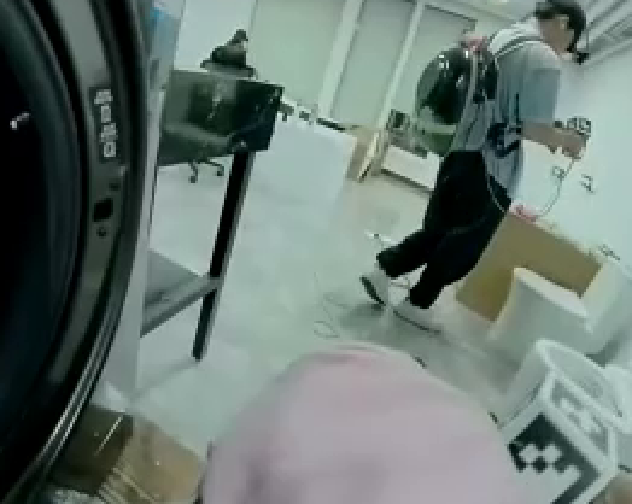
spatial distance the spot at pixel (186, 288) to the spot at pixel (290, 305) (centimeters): 82
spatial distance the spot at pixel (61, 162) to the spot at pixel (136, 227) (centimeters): 11
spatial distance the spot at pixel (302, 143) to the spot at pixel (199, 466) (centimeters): 275
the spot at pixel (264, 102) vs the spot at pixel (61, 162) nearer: spot at pixel (61, 162)
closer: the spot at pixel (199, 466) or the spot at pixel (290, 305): spot at pixel (199, 466)
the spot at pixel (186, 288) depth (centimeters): 87
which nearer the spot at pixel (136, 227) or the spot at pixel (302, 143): spot at pixel (136, 227)
